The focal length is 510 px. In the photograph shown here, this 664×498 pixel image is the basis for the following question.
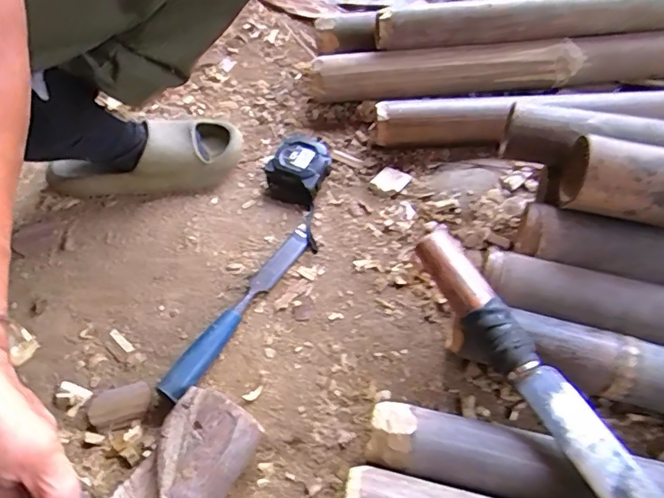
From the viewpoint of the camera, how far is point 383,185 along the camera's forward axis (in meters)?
0.62

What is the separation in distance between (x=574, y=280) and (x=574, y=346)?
0.07 metres

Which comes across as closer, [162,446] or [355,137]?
[162,446]

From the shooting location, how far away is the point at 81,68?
1.608 feet

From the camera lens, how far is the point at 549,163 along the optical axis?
506 millimetres

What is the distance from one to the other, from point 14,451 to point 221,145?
0.44m

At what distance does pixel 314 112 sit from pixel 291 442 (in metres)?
0.44

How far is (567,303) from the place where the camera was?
0.45 m

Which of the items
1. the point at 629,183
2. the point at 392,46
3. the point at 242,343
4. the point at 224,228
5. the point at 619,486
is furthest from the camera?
the point at 392,46

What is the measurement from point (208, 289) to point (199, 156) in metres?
0.18

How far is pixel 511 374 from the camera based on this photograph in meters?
0.39

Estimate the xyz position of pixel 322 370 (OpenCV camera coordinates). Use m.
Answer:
(-0.009, 0.113, 0.471)

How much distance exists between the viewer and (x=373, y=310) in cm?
51.0

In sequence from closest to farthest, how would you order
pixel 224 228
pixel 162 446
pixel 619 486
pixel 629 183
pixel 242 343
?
pixel 619 486
pixel 162 446
pixel 629 183
pixel 242 343
pixel 224 228

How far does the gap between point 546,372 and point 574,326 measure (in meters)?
0.07

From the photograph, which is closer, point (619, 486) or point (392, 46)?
point (619, 486)

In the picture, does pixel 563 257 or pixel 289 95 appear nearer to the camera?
pixel 563 257

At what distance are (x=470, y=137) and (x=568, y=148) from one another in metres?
0.16

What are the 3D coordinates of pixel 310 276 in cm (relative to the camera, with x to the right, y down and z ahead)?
(-2.2, 2.8, 53.4)

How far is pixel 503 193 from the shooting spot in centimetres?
58.2

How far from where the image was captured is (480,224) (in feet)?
1.82

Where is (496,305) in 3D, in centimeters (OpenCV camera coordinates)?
(13.1, 4.5, 40.5)

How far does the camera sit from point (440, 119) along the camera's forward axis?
2.007 ft
